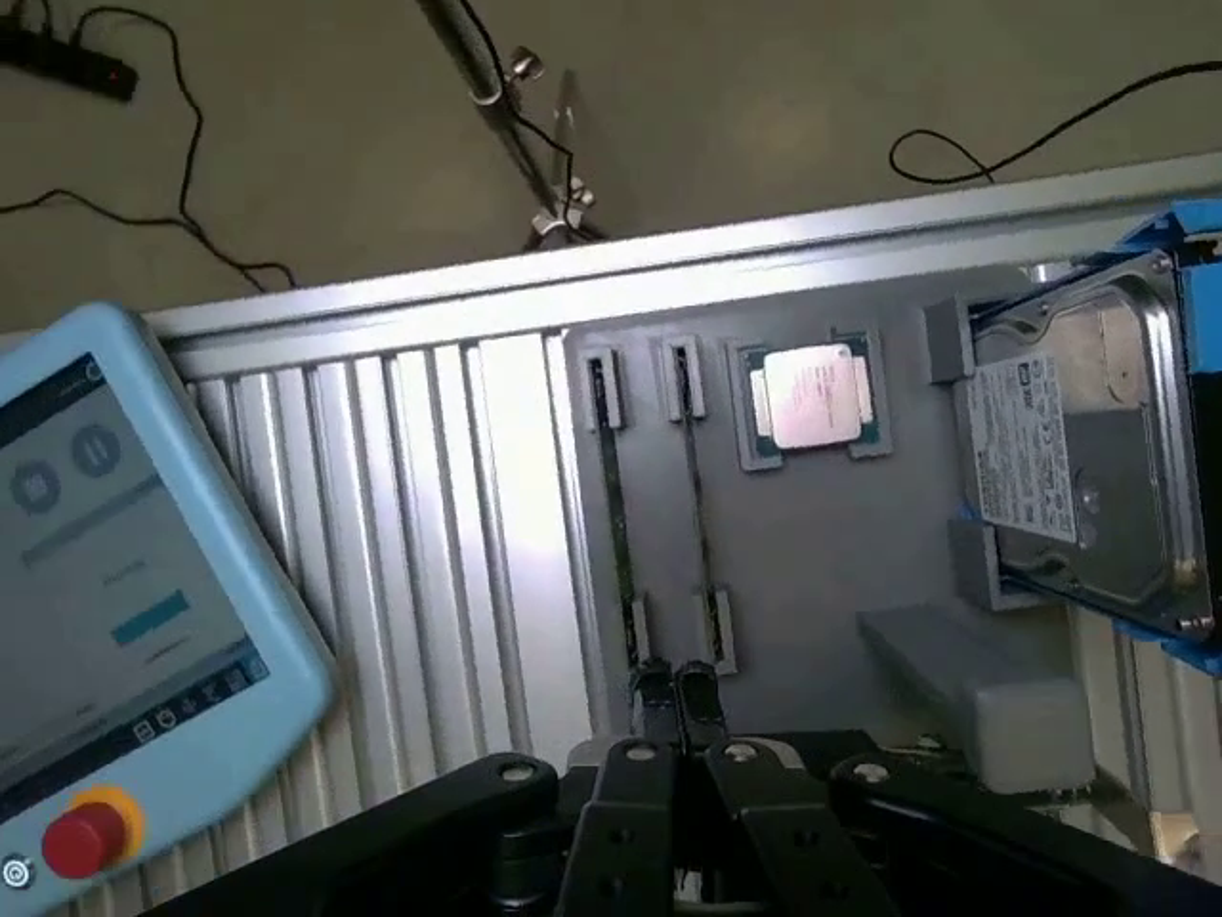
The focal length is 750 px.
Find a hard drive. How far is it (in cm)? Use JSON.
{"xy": [1075, 415], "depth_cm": 22.5}
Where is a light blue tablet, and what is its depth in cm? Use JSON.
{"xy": [167, 669], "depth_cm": 33.3}
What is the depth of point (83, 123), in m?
1.268
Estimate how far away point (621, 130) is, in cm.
121.0
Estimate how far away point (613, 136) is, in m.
1.211
